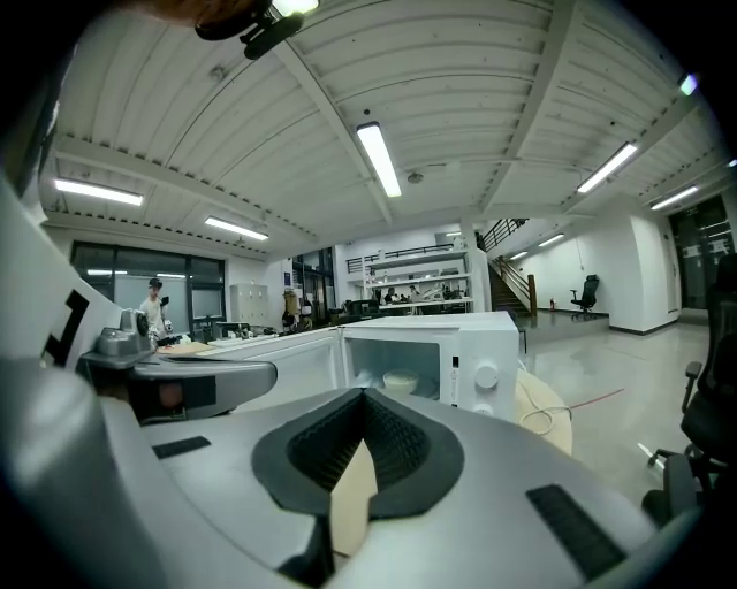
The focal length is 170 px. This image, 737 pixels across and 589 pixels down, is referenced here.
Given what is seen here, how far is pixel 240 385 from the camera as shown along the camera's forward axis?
0.098m

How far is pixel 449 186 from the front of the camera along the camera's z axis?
244.4 cm

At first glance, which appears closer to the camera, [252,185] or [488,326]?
[488,326]

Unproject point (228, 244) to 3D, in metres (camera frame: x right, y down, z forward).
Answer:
(-3.441, -1.447, 3.650)

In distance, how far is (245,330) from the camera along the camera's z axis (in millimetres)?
2106

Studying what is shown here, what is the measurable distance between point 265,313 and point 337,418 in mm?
4894

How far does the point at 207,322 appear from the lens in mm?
3394

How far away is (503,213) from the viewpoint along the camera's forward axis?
2718mm

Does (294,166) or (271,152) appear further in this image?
(294,166)

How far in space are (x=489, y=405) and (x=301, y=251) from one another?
4.731 meters

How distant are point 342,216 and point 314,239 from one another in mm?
1106

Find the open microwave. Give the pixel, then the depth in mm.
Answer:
[461,346], 281 mm

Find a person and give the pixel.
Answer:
(151, 305)

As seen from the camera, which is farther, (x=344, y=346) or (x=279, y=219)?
(x=279, y=219)

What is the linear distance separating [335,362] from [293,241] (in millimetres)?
4224

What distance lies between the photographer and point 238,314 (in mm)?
3573

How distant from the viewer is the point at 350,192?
2552 mm

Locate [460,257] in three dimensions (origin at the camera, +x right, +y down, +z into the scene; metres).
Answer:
(1.830, -0.852, 3.055)

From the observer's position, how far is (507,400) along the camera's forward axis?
21.1cm
